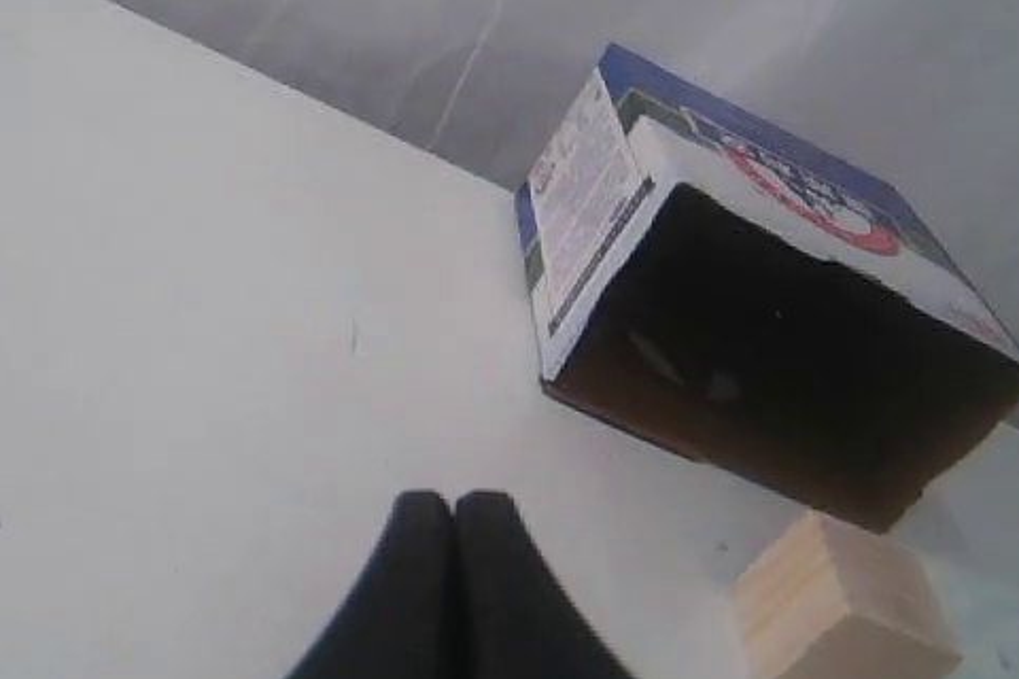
Question: Edge to edge, how wide is the box? Give it in cm.
Answer: 31.5 cm

Question: Which is further off, the box or the cube?
Answer: The box

